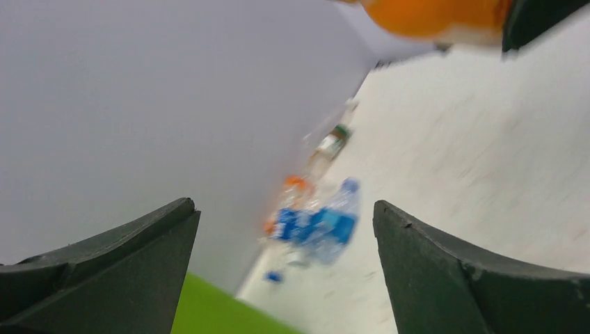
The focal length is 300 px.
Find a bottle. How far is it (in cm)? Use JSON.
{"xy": [332, 223], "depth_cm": 63.7}
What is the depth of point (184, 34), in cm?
67.3
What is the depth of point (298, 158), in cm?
85.8
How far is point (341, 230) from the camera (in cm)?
62.0
